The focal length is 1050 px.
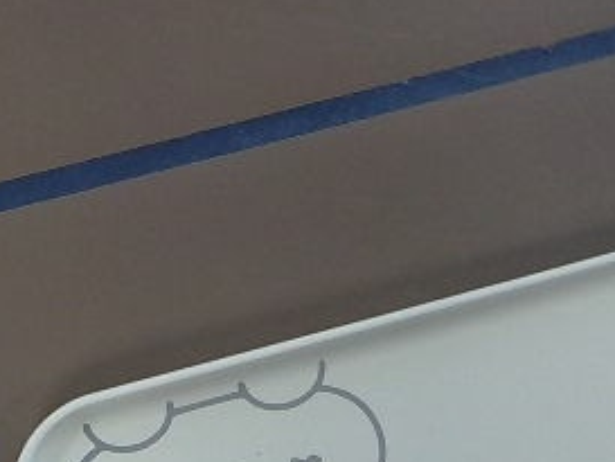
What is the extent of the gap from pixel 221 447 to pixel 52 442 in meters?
0.058

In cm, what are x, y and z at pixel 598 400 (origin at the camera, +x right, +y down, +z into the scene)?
(10.2, 6.0, 39.4)

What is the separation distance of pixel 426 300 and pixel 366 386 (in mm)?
37

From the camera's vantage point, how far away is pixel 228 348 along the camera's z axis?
0.366 metres

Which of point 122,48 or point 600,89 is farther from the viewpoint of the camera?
point 600,89

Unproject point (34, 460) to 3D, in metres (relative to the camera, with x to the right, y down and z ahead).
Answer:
(-0.091, 0.077, 0.344)

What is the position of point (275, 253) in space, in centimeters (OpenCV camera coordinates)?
(-1.1, 0.8, 36.9)

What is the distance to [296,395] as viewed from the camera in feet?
1.212

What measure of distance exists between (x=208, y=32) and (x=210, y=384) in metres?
0.122

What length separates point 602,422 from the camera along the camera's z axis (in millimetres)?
394

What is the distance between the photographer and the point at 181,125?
361 millimetres

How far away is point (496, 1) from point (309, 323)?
0.133 m

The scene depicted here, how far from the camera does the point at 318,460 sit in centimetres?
37.1

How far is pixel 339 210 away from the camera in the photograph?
374mm

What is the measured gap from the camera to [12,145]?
0.348 metres

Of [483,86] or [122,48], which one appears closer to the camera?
[122,48]

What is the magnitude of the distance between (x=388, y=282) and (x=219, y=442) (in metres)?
0.082

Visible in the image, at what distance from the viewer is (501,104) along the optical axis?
38.7cm

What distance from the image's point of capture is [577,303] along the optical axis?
392mm

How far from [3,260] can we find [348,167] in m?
0.125
